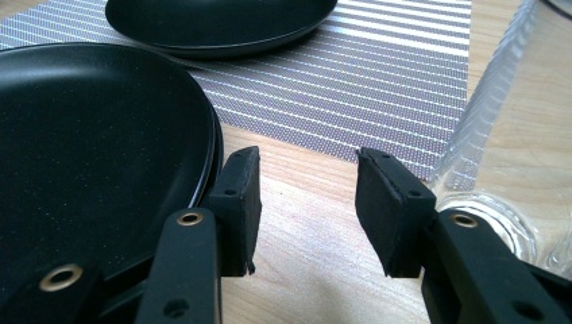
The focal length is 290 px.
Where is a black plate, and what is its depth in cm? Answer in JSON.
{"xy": [193, 29], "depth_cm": 26.8}
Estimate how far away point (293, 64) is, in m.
0.24
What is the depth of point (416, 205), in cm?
7.2
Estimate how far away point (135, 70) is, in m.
0.19
